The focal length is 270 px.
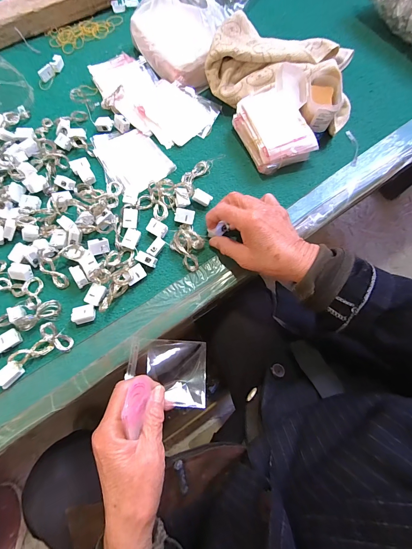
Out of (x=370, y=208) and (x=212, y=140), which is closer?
(x=212, y=140)

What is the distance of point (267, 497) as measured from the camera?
21.8 cm

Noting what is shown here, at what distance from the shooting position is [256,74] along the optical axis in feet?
1.32

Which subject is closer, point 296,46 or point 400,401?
point 400,401

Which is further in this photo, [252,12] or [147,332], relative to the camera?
[252,12]

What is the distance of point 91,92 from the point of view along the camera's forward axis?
0.46 meters

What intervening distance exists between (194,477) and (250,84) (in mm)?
547

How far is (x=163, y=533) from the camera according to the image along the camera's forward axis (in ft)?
0.87

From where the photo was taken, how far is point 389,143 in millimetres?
420

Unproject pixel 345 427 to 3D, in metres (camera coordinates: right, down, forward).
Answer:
(0.111, 0.121, 0.235)

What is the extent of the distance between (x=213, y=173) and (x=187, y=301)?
0.662ft

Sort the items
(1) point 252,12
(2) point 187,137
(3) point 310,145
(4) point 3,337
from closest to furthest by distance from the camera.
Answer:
(4) point 3,337 → (3) point 310,145 → (2) point 187,137 → (1) point 252,12

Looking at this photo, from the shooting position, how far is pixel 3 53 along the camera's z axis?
46.9 centimetres

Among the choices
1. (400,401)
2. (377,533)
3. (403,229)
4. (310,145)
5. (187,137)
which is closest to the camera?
(377,533)

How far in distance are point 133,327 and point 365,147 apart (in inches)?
17.29

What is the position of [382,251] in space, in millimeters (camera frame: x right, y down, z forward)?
(631, -89, 1003)

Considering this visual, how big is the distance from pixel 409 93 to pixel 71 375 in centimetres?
68.1

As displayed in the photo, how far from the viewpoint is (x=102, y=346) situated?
349 mm

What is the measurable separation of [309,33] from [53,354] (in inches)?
28.53

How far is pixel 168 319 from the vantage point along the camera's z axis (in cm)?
35.6

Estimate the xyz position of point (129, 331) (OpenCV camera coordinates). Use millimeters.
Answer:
(-99, 71, 352)

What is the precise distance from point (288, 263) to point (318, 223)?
0.404 feet

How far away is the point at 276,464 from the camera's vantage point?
24.6cm
